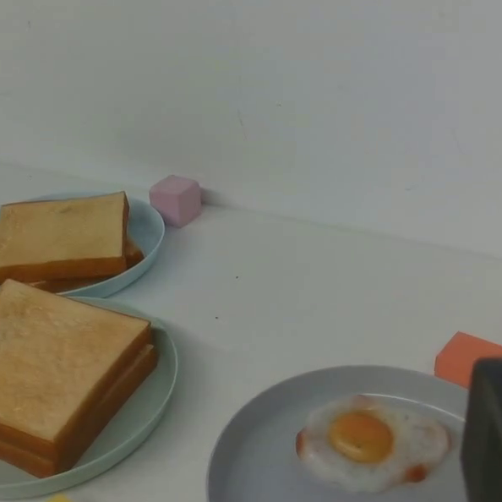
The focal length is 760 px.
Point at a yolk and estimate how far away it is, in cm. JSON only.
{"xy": [361, 436], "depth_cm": 45.0}
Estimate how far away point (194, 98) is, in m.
0.711
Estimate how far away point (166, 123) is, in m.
0.743
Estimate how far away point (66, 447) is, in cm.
44.4
